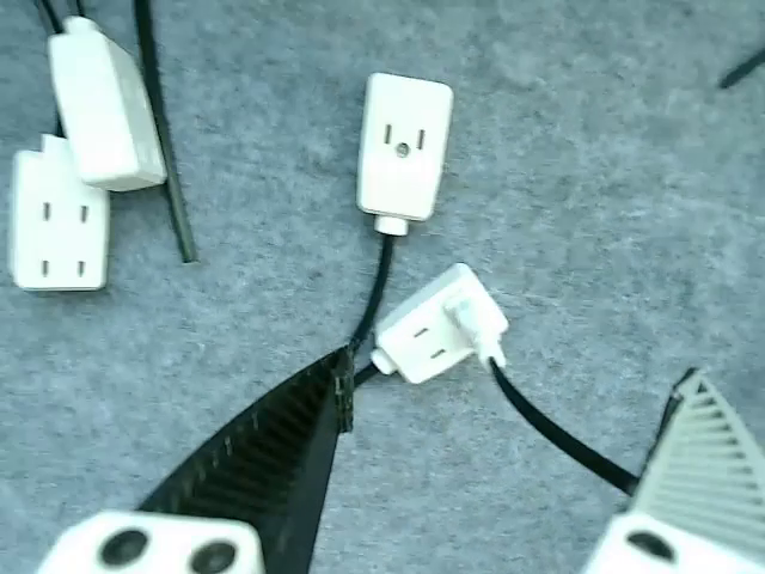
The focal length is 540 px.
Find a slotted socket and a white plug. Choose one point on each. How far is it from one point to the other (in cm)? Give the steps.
Slotted socket: pixel (51, 233), depth ≈ 19.1 cm
White plug: pixel (475, 321), depth ≈ 20.2 cm
Difference in the image plane ≈ 15.4 cm
Depth difference = 20.2 - 19.1 = 1.1 cm
Total distance = sqrt(difference in the image plane^2 + depth difference^2) = sqrt(15.4^2 + 1.1^2) = 15.4 cm
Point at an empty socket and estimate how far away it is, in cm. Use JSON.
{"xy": [404, 145], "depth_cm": 19.1}
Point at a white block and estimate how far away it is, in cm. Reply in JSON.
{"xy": [101, 108], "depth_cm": 17.4}
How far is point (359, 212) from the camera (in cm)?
21.8
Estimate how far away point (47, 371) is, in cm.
24.0
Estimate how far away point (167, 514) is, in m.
0.077
